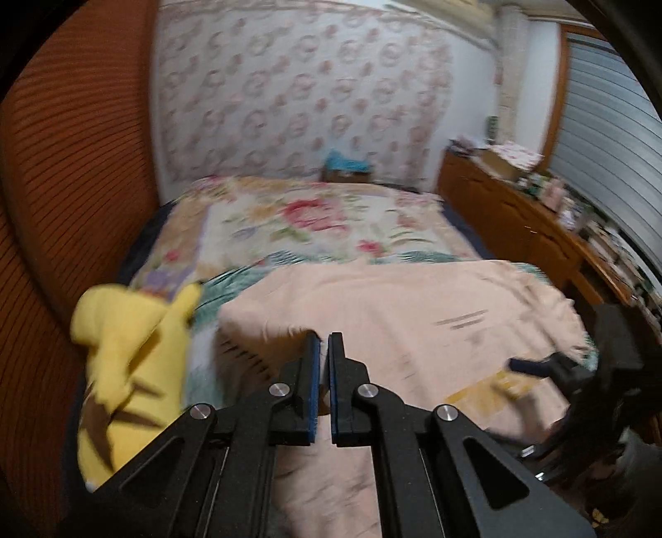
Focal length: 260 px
### please estimate depth for the floral bedspread near (315, 224)
A: 1770 mm B: 979 mm C: 3200 mm
B

### checking depth order, the wooden dresser near (517, 211) or the yellow plush toy near (128, 360) nearer the camera?
A: the wooden dresser B: the yellow plush toy
B

### what is distance between the yellow plush toy near (128, 360) and the floral bedspread near (315, 224)
A: 487 mm B: 821 mm C: 289 mm
B

### From the wooden dresser near (517, 211), how far is the spot at (350, 367)?
A: 1734 mm B: 2877 mm
A

